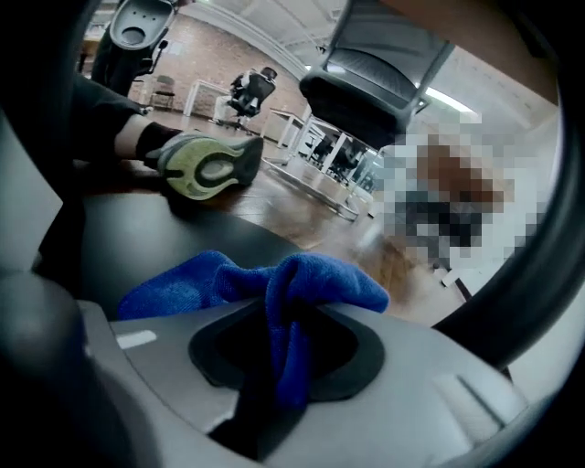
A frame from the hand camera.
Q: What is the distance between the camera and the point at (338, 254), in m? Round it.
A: 0.33 m
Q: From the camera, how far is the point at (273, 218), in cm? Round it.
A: 33 cm
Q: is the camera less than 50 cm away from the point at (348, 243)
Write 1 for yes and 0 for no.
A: 1
